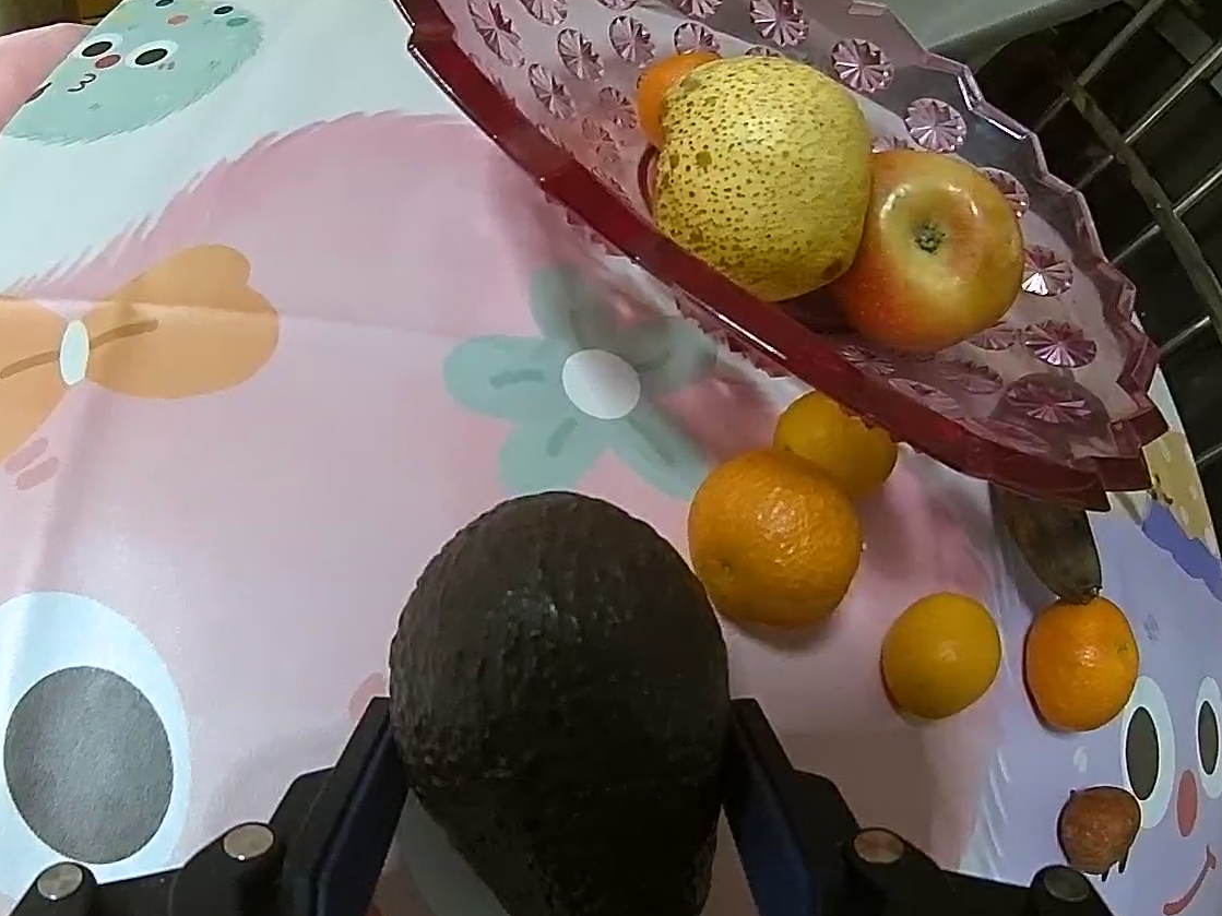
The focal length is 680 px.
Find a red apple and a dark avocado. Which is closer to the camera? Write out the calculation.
Red apple: at (932, 246), depth ≈ 15.9 cm
Dark avocado: at (558, 724), depth ≈ 8.7 cm
Depths: 8.7 < 15.9
Closer: dark avocado
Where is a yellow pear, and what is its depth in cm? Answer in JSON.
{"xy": [759, 171], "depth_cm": 14.2}
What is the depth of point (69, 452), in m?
0.128
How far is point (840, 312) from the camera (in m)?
0.184
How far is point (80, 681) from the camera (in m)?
0.114
